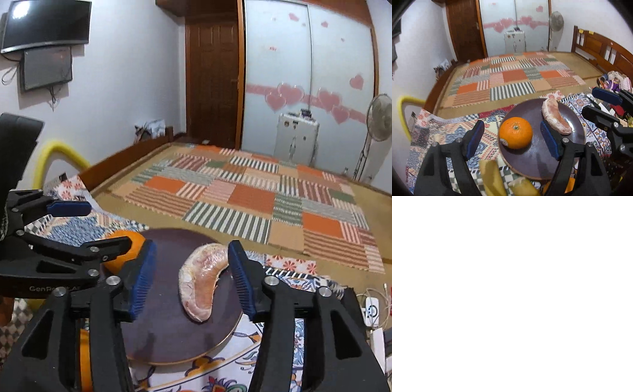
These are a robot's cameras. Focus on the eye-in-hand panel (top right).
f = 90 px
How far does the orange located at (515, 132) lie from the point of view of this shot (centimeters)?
14.7 cm
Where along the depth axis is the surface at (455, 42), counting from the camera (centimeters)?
183.0 cm
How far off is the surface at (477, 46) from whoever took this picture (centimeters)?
209.8 cm
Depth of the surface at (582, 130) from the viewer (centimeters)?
15.6 cm
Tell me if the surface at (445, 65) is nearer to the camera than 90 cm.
no
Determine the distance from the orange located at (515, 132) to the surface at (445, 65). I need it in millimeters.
1793 mm
